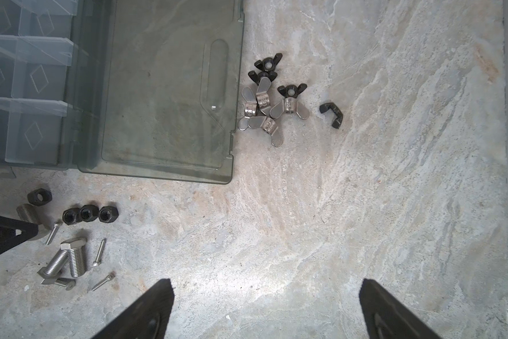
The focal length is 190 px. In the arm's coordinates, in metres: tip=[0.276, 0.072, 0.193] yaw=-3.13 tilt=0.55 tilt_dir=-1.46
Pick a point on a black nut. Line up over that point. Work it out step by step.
Black nut: at (39, 197)
Going straight down, the gripper lands at: (270, 227)
Offset right in the picture ≈ -0.345 m
Offset up in the picture ≈ 0.042 m
Picture right, in the arm's axes = (cos(yaw), sin(yaw)) = (cos(-3.13), sin(-3.13)) = (-1.000, -0.012)
Picture up, in the arm's axes = (-sin(yaw), cos(yaw)) = (0.012, -1.000)
Move = offset right · picture right + offset up · picture up = -0.345 · (-1.000, -0.012) + 0.042 · (0.012, -1.000) = (0.346, -0.038) m
Target = tip + move = (0.276, 0.072) + (0.346, -0.038) = (0.622, 0.034) m
Length of the move = √(0.346² + (-0.038)²) = 0.348 m
Lined up before the move (within 0.02 m)? 0.348 ≥ 0.02, so no
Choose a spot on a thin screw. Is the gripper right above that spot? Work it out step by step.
Thin screw: at (101, 246)
Going straight down, the gripper lands at: (270, 227)
Offset right in the picture ≈ -0.247 m
Offset up in the picture ≈ -0.025 m
Picture right, in the arm's axes = (cos(yaw), sin(yaw)) = (cos(-3.13), sin(-3.13)) = (-1.000, -0.012)
Picture up, in the arm's axes = (-sin(yaw), cos(yaw)) = (0.012, -1.000)
Move = offset right · picture right + offset up · picture up = -0.247 · (-1.000, -0.012) + (-0.025) · (0.012, -1.000) = (0.247, 0.028) m
Target = tip + move = (0.276, 0.072) + (0.247, 0.028) = (0.523, 0.100) m
Length of the move = √(0.247² + 0.028²) = 0.249 m
Lined up (within 0.02 m)? 0.249 ≥ 0.02, so no
